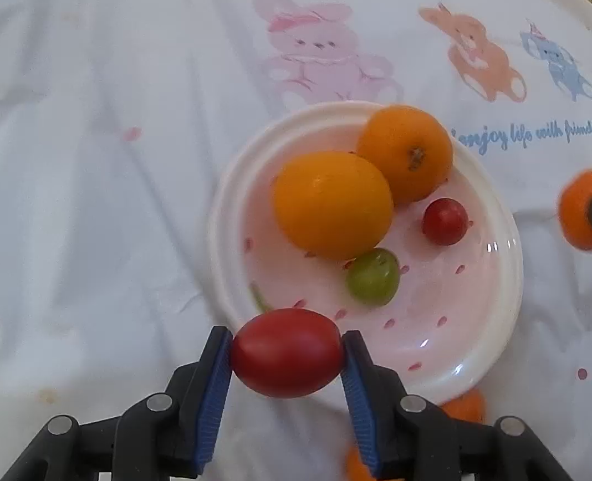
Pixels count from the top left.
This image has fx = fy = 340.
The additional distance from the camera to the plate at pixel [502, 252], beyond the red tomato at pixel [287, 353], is 9.8 cm.
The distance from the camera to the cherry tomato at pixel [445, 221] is 19.7 cm.
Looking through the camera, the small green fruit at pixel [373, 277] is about 18.1 cm away.
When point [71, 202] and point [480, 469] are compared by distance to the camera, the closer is point [480, 469].
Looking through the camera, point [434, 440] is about 6.2 cm away.
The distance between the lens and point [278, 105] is 23.2 cm.
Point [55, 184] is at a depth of 17.3 cm.
